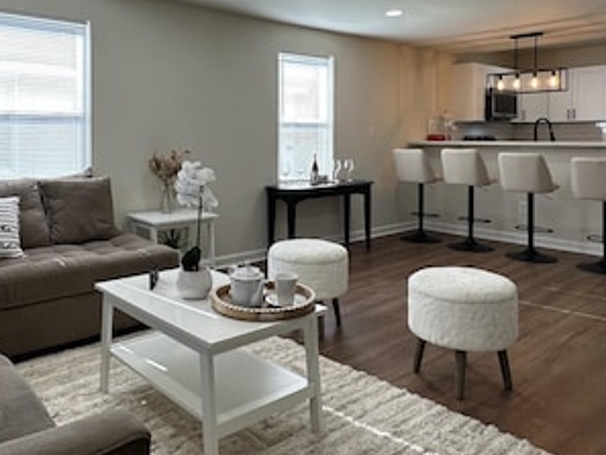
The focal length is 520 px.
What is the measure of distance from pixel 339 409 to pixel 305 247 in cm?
106

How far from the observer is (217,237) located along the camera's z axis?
15.8 ft

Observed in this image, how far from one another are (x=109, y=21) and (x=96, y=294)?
2.15 m

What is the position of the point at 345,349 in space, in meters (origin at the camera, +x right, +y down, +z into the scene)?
(0.22, 0.66, 3.18)

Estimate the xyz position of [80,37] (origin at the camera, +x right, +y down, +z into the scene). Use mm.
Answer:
(-1727, -1472, 3716)

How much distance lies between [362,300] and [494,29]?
3.56 meters

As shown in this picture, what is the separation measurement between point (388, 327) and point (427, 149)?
11.8ft

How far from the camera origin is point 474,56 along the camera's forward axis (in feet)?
24.9

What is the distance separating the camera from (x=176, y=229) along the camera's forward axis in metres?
4.41

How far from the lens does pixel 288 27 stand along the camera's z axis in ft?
16.9

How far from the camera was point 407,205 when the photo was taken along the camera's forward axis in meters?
6.83

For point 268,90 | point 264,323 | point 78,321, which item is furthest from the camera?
point 268,90

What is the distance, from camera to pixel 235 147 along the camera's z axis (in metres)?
4.87

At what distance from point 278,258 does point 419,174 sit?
3119mm

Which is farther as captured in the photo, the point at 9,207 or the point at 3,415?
the point at 9,207

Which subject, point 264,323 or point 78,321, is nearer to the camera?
point 264,323

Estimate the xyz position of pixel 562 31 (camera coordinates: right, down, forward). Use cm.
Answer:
(295, -229, 602)

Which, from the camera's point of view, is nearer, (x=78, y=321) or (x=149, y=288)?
(x=149, y=288)

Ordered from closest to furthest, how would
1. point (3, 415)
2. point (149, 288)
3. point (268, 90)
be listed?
point (3, 415), point (149, 288), point (268, 90)

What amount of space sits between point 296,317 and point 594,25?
537 cm

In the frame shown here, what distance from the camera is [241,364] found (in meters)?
2.50

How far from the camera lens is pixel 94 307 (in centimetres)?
306

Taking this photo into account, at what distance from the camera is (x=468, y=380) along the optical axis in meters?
2.87
